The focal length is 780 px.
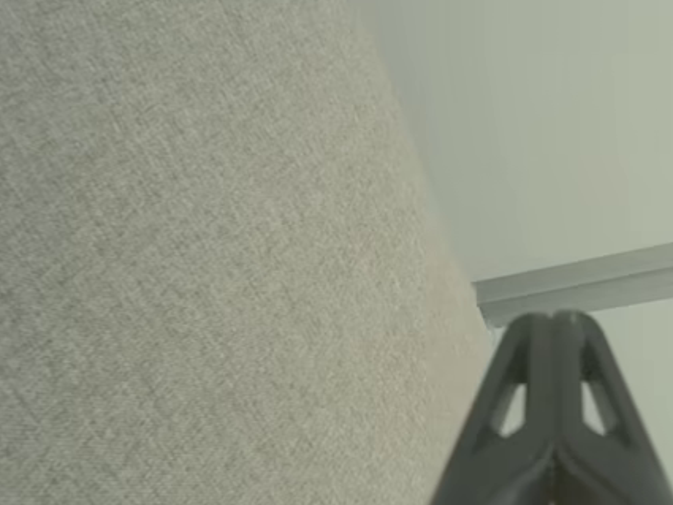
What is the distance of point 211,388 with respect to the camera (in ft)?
0.733

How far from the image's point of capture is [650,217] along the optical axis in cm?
68.4

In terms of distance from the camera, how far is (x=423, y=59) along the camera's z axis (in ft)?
2.269

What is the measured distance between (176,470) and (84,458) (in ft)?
0.089

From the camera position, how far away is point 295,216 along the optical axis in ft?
0.936

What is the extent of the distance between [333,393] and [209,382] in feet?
0.207

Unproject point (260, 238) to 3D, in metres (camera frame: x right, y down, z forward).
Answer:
(-0.023, -0.004, 0.262)

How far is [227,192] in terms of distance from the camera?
0.829ft

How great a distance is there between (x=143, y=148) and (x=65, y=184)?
0.101 feet

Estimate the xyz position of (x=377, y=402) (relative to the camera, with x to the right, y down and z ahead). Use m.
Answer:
(0.016, 0.059, 0.304)

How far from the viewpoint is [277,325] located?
0.259 m

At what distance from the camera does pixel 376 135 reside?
0.366 m

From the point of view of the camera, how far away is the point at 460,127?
0.713 m

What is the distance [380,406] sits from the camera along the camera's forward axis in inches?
12.03

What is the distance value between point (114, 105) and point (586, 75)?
0.508 metres

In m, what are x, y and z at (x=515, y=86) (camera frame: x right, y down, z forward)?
(0.155, -0.146, 0.671)

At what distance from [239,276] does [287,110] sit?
7.9cm
